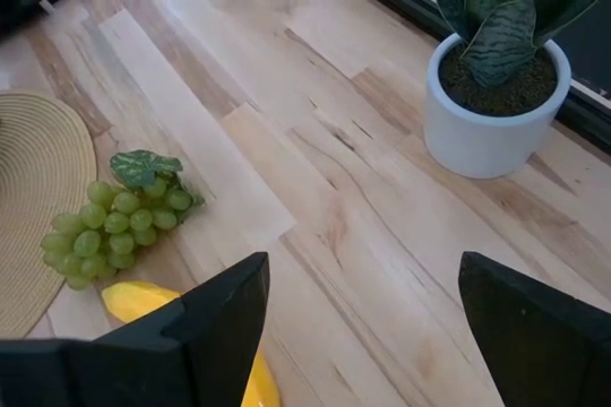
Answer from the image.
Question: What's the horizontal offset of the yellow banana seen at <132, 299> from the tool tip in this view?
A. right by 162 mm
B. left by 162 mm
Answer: B. left by 162 mm

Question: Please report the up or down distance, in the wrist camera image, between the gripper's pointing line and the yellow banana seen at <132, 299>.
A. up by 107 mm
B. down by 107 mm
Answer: B. down by 107 mm

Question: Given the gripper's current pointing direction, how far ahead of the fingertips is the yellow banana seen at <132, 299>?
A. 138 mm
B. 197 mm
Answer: A. 138 mm

